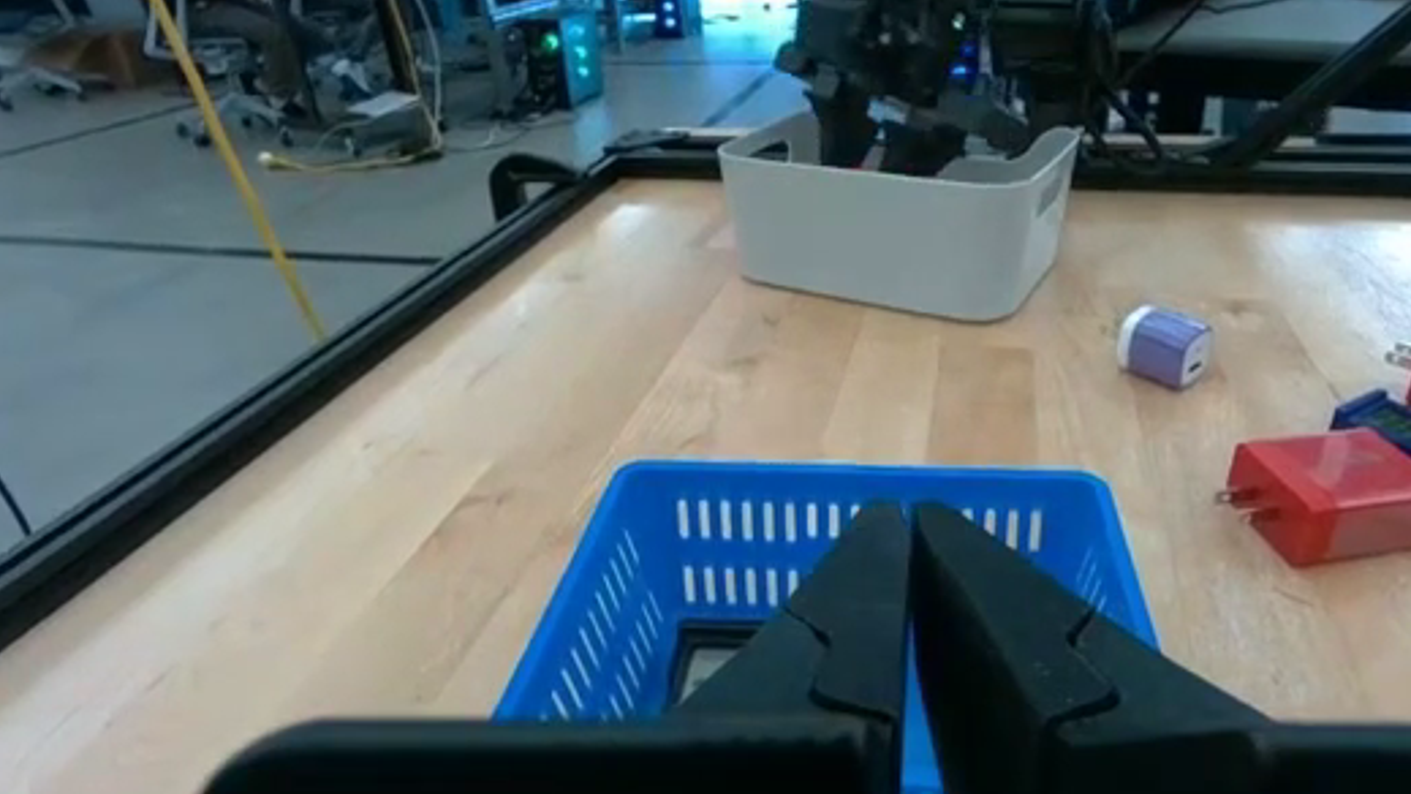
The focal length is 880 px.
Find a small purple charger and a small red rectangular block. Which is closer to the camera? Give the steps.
Small purple charger: at (1159, 349), depth ≈ 42.4 cm
Small red rectangular block: at (1347, 501), depth ≈ 30.6 cm
Compare the depths: 30.6 < 42.4
Closer to the camera: small red rectangular block
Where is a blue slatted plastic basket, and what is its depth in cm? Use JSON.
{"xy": [713, 531], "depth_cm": 28.6}
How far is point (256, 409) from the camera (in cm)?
41.5
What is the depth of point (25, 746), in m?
0.268
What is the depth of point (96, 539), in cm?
34.1
